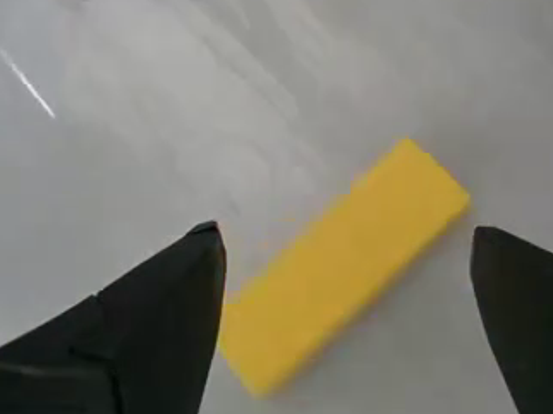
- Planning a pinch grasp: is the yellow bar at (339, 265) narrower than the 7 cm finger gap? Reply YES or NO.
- YES
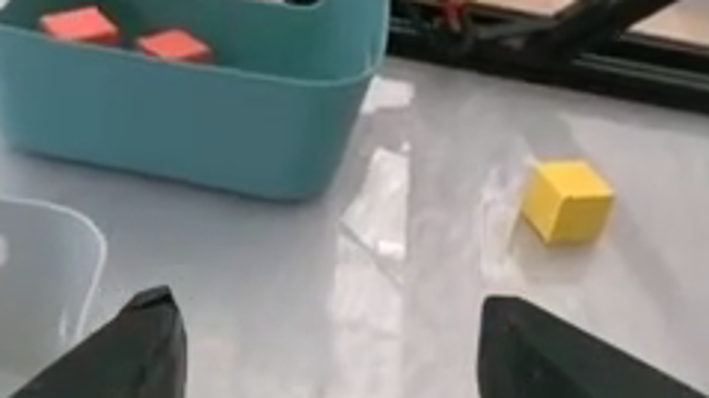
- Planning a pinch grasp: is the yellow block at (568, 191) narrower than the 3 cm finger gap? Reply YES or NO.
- NO
